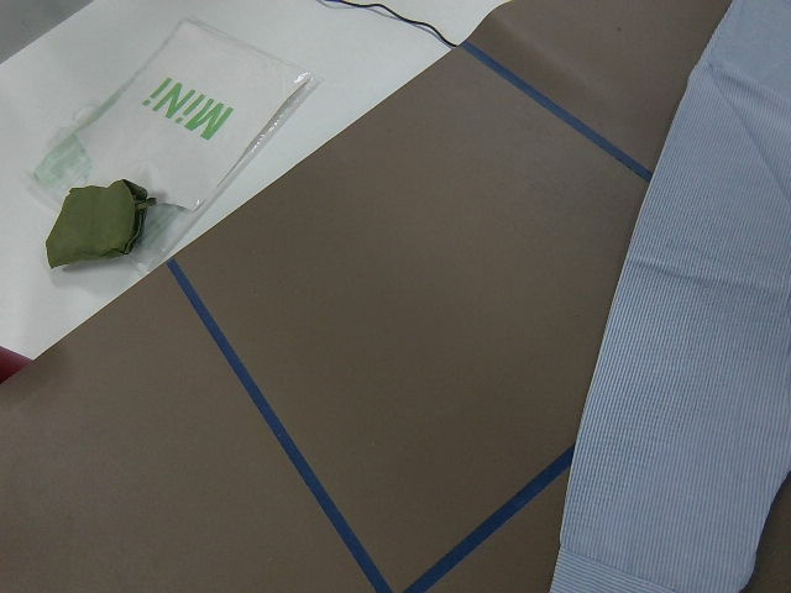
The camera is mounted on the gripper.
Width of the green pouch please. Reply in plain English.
From the image, the width of the green pouch is estimated at 123 mm.
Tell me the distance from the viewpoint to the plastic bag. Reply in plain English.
Along the camera's viewing axis, the plastic bag is 833 mm out.
